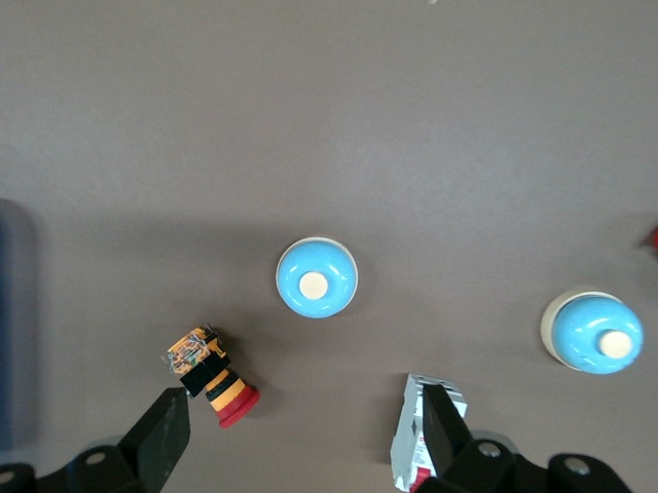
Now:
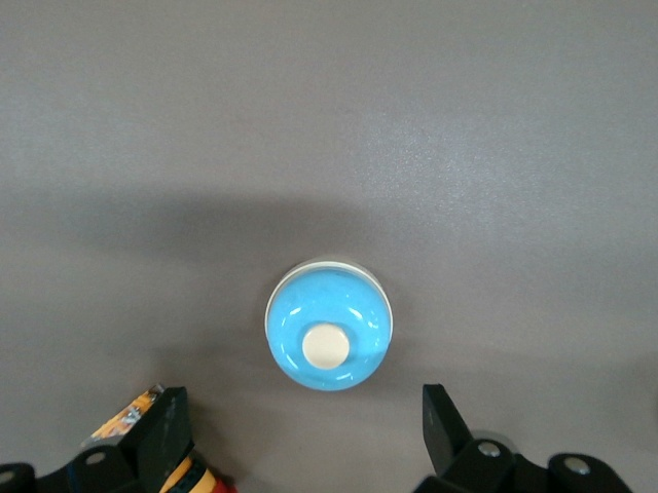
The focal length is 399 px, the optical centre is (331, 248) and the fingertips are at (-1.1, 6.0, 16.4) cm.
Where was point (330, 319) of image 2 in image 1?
[315, 270]
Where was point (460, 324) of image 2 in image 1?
[404, 277]
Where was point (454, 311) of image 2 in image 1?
[400, 269]
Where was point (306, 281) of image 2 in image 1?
[301, 249]
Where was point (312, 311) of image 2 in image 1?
[304, 266]
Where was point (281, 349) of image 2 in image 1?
[286, 292]
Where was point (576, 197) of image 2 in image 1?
[474, 193]
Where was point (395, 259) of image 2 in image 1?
[359, 236]
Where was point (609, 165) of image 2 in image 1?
[494, 172]
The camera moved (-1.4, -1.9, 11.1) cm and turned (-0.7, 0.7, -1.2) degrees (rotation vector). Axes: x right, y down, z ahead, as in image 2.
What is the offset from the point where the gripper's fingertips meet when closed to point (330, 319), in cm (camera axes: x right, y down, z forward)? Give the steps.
Match in image 1: (315, 270)
Lens distortion: small
With the camera's turn undone = (315, 270) rotated by (0.7, -0.7, 1.2) degrees = (310, 265)
Disparity in y = 265 - 319 = -54 px
Pixels from centre = 265 - 248 = 17 px
Depth = (focal length · move down - pixels from centre · move ahead) / disparity = (399 · (-1.9) - 17 · 11.1) / (-54) = (-758.1 - 188.7) / (-54) = -946.8 / (-54) = 17.5 cm
Right of the camera = (x - centre x) · depth / focal length = (330 - 331) · 17.5 / 399 = 0.0 cm
Down from the camera = (y - centre y) · depth / focal length = (319 - 248) · 17.5 / 399 = 3.1 cm
Offset = (right, down, depth) - fingertips = (0.0, 3.1, 17.5) - (-1.1, 6.0, 16.4) = (1.1, -2.9, 1.1) cm
Between the fingers? no
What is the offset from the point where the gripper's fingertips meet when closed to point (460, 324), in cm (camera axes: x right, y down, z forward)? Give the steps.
Match in image 1: (404, 277)
Lens distortion: small
With the camera's turn undone = (404, 277) rotated by (0.7, -0.7, 1.2) degrees = (398, 274)
Disparity in x = 398 - 460 = -62 px
Pixels from centre = 398 - 331 = 67 px
Depth = (focal length · move right - pixels from centre · move ahead) / disparity = (399 · (-1.4) - 67 · 11.1) / (-62) = (-558.6 - 743.7) / (-62) = -1302.3 / (-62) = 21.0 cm
Right of the camera = (x - centre x) · depth / focal length = (460 - 331) · 21.0 / 399 = 6.8 cm
Down from the camera = (y - centre y) · depth / focal length = (324 - 248) · 21.0 / 399 = 4.0 cm
Offset = (right, down, depth) - fingertips = (6.8, 4.0, 21.0) - (-1.1, 6.0, 16.4) = (7.9, -2.0, 4.6) cm
Between the fingers? no
